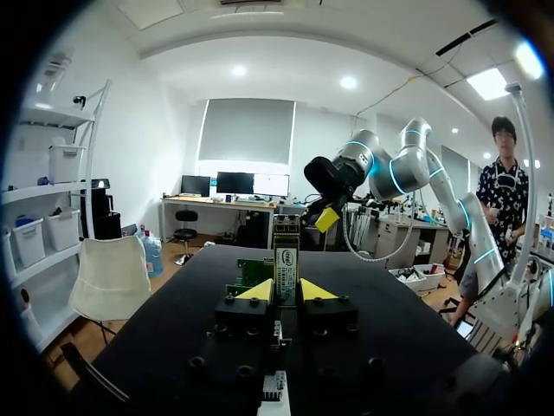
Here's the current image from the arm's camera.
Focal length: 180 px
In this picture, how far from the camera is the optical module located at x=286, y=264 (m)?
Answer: ~0.115 metres.
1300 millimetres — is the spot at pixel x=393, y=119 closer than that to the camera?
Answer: Nope.
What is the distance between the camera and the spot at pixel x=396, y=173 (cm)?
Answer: ~38.9 centimetres.
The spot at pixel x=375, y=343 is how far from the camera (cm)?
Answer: ~24.0 centimetres.
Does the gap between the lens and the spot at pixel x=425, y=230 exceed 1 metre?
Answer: Yep.
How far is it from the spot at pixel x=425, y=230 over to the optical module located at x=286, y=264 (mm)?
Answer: ~2598 millimetres.
